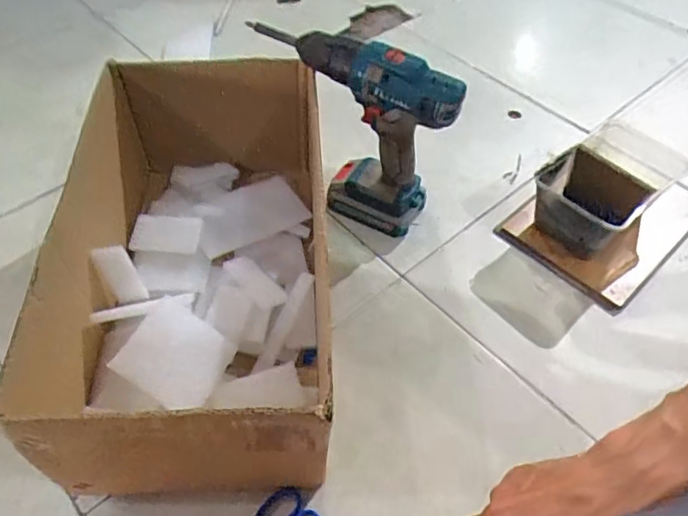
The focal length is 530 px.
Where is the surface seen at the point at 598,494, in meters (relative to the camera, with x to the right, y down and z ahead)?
(0.138, 0.128, 0.293)

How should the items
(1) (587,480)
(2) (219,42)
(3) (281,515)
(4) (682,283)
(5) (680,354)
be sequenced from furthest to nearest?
(2) (219,42) → (4) (682,283) → (5) (680,354) → (3) (281,515) → (1) (587,480)

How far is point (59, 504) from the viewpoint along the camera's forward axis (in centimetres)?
46.4

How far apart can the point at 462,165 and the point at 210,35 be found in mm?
491

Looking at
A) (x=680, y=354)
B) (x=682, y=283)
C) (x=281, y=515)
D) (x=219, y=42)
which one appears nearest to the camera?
(x=281, y=515)

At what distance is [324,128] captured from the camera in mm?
721

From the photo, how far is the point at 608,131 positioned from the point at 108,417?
0.65 metres

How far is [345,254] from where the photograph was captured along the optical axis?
0.64 metres

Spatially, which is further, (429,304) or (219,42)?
(219,42)

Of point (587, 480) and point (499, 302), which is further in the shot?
point (499, 302)

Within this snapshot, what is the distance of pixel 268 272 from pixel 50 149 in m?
0.44

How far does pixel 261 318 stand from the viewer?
0.53m

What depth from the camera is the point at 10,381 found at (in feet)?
1.19

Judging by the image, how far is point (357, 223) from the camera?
664 mm

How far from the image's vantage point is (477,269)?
2.066ft

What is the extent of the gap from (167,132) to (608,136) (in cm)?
54.8

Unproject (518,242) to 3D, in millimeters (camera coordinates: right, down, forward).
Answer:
(210, -19, 648)

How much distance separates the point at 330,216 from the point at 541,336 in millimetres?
284

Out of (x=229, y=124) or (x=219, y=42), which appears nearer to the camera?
(x=229, y=124)

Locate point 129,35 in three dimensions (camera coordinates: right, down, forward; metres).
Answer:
(-0.361, -0.374, 0.892)

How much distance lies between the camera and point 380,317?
1.946 ft

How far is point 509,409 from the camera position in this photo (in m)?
0.53

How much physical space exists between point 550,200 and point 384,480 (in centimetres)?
35.7
